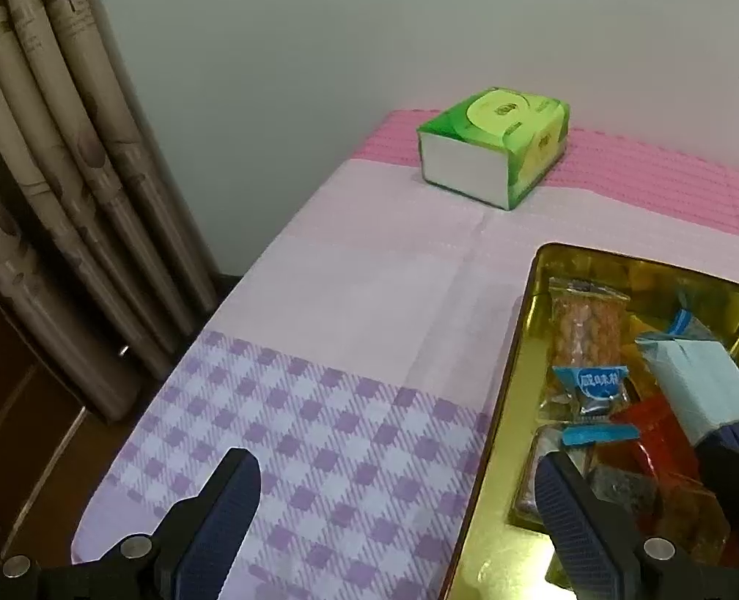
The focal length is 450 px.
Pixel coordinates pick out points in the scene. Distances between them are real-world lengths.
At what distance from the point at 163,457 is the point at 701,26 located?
61.5cm

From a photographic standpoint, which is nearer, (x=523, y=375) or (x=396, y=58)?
(x=523, y=375)

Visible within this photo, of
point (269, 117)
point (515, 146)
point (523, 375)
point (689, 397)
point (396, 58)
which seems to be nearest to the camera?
point (689, 397)

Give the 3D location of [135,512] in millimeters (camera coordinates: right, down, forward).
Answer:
(-150, 130, 234)

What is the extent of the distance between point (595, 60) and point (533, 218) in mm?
228

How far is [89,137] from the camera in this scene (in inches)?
26.17

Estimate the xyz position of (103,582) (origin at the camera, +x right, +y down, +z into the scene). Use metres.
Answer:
(-0.048, 0.049, 0.058)

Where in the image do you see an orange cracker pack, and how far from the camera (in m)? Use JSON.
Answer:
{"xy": [585, 327], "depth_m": 0.252}

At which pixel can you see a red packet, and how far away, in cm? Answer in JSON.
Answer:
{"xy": [658, 434], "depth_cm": 18.9}

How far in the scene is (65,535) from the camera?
29.67 inches

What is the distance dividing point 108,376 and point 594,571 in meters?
0.957

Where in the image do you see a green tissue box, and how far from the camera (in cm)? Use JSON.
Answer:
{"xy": [493, 144], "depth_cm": 34.2}

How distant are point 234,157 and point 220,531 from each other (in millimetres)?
766

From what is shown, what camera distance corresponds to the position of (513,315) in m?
0.294

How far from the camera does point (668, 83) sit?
0.374 metres

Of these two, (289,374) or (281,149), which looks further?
(281,149)

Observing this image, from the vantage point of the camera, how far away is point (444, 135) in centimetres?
36.9

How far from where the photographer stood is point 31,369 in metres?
0.788

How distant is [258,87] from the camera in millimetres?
619

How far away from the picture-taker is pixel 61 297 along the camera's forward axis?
703 millimetres
